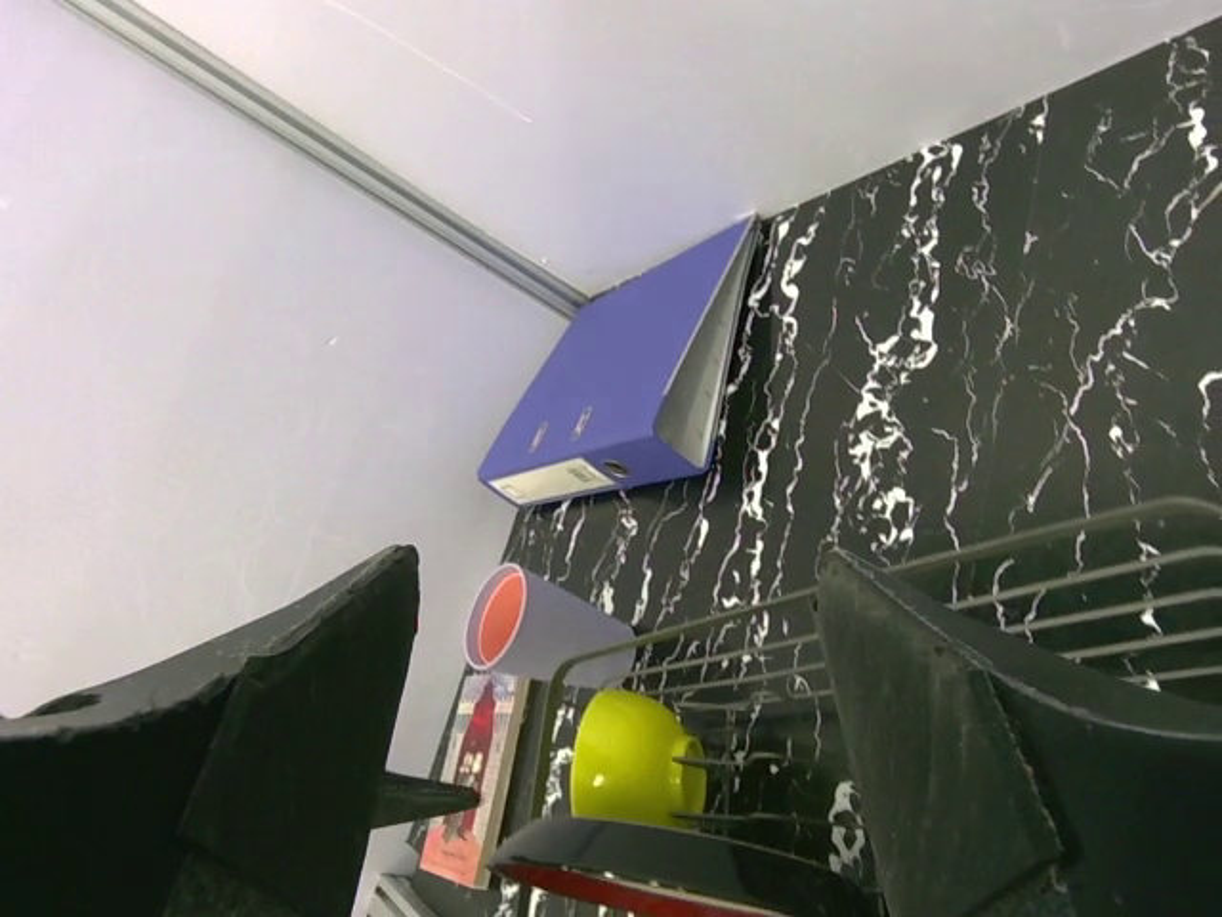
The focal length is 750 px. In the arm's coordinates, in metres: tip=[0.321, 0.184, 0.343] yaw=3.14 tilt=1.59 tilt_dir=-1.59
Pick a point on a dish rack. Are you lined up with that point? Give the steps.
Dish rack: at (1114, 591)
Where the gripper would land if it went straight down: (1211, 850)
Offset right in the picture ≈ 0.015 m, after correcting for the viewing angle (in raw pixels, the point is left of the landing spot)
Offset up in the picture ≈ 0.115 m
Picture right, in the arm's axes = (cos(yaw), sin(yaw)) = (cos(3.14), sin(3.14)) = (-1.000, 0.002)
Picture up, in the arm's axes = (-sin(yaw), cos(yaw)) = (-0.002, -1.000)
Move = offset right · picture right + offset up · picture up = 0.015 · (-1.000, 0.002) + 0.115 · (-0.002, -1.000) = (-0.015, -0.115) m
New position = tip + move = (0.321, 0.184) + (-0.015, -0.115) = (0.306, 0.069) m
Length of the move = √((-0.015)² + (-0.115)²) = 0.116 m
Lined up (within 0.02 m)? 0.116 ≥ 0.02, so no
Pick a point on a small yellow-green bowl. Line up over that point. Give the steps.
Small yellow-green bowl: at (625, 774)
Where the gripper would land if it went straight down: (1211, 850)
Offset right in the picture ≈ -0.244 m
Offset up in the picture ≈ 0.073 m
Picture right, in the arm's axes = (cos(yaw), sin(yaw)) = (cos(3.14), sin(3.14)) = (-1.000, 0.002)
Picture up, in the arm's axes = (-sin(yaw), cos(yaw)) = (-0.002, -1.000)
Move = offset right · picture right + offset up · picture up = -0.244 · (-1.000, 0.002) + 0.073 · (-0.002, -1.000) = (0.244, -0.073) m
New position = tip + move = (0.321, 0.184) + (0.244, -0.073) = (0.565, 0.111) m
Length of the move = √(0.244² + (-0.073)²) = 0.255 m
Already lined up (within 0.02 m)? 0.255 ≥ 0.02, so no
